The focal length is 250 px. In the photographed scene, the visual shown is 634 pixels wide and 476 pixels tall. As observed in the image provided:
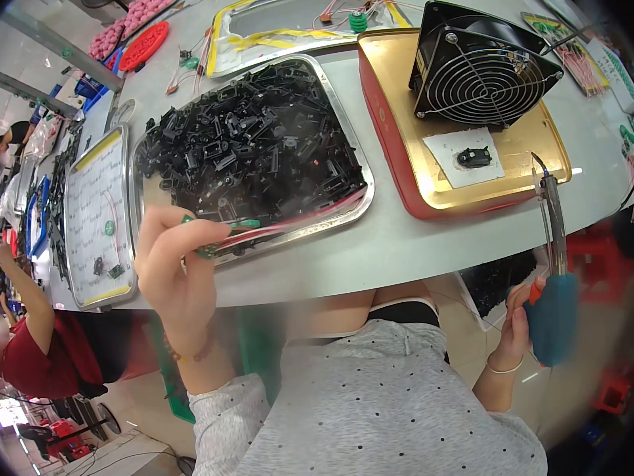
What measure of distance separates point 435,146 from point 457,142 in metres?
0.03

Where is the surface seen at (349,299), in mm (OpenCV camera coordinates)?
(63, 117, 454)

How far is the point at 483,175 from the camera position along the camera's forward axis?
0.633 feet

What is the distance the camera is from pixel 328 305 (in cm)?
45.2

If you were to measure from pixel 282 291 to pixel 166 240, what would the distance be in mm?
186

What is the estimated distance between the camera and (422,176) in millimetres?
203

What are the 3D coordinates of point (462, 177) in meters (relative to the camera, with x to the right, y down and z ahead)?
(0.138, -0.056, 0.196)

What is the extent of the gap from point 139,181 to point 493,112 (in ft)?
1.65

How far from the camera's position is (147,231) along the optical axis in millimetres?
129

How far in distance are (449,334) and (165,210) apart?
1.17 m

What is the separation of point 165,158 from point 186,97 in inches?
6.18

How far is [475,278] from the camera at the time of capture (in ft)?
3.02

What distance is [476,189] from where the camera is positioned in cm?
19.5

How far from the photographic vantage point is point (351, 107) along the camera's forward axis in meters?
0.28

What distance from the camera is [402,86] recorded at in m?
0.21

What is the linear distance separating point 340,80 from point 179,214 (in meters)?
0.28

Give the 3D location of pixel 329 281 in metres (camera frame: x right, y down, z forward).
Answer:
(0.015, 0.050, 0.279)

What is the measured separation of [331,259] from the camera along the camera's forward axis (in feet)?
0.90
